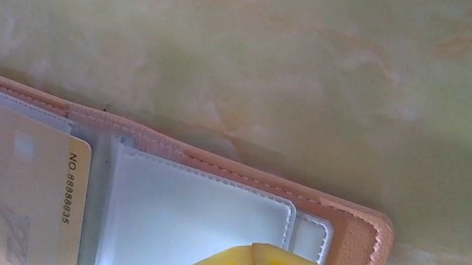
Tell me: left or right, which way does the tan-gold credit card @ (79, 159) have to move in this photo to be in line with the gripper? right
is the wallet @ (74, 205) on the left of the claw? yes
From what you can see on screen, is the tan-gold credit card @ (79, 159) up or down from the wallet @ (74, 205)? up
